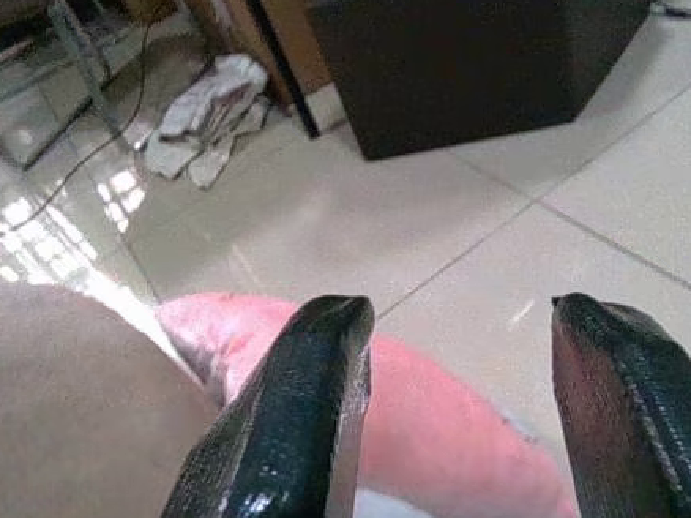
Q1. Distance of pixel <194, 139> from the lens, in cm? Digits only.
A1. 124.4

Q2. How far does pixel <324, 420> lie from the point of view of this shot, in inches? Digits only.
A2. 2.6

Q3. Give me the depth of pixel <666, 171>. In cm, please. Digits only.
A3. 83.7

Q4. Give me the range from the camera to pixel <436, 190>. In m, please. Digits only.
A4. 0.966

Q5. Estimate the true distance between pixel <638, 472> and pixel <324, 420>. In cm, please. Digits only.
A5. 3.3

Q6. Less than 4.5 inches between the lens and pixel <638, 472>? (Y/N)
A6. Y

